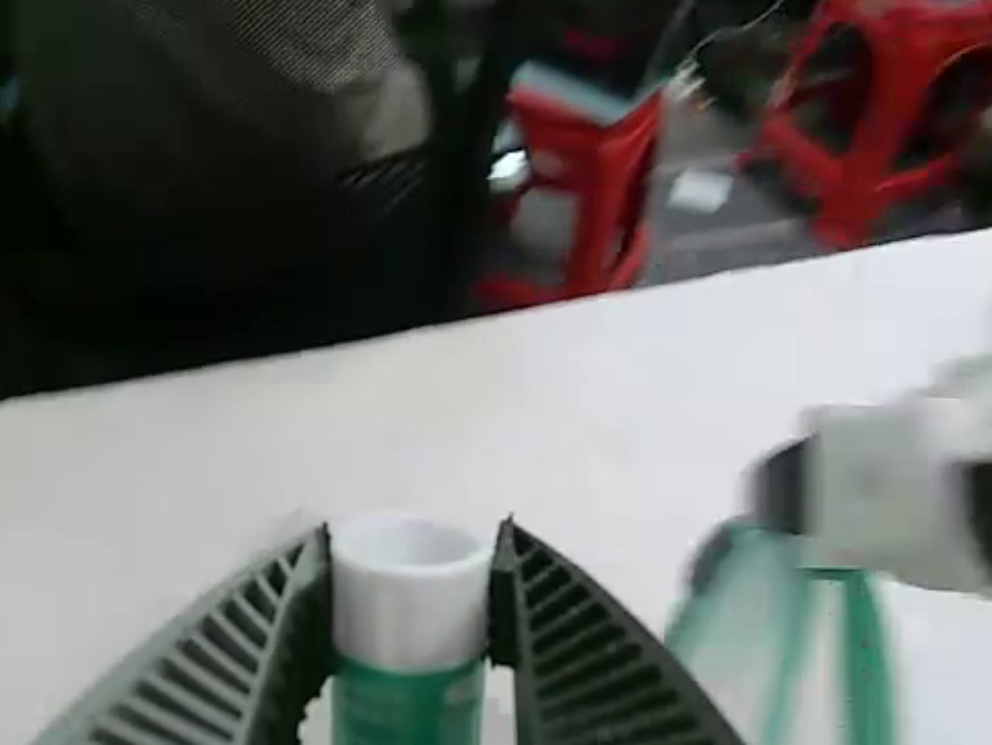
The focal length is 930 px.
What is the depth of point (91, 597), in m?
0.474
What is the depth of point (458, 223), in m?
0.791
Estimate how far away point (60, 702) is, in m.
0.437
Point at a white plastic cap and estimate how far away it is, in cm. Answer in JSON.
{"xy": [411, 616], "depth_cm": 11.7}
